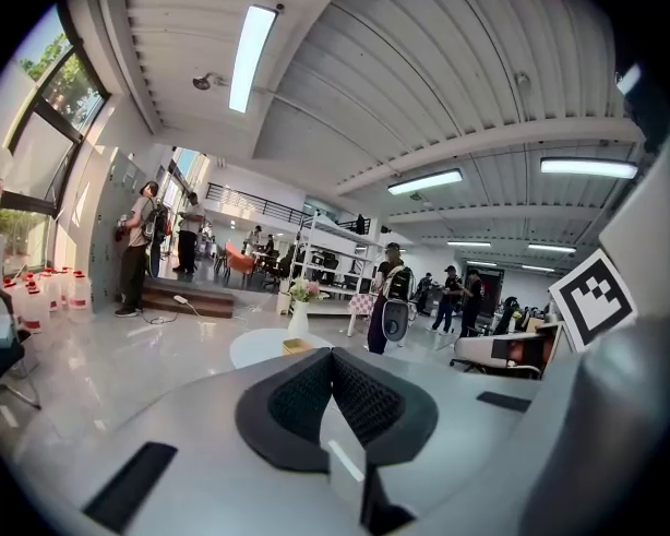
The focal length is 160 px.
[request] What is the distance between the camera and the surface at (300, 159)? Report lengths in m. Answer in JSON.
[reply] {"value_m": 2.61}
[request] Estimate the distance from the camera to the container located at (297, 344). Report lengths in m. Answer in JSON.
[reply] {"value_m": 0.65}
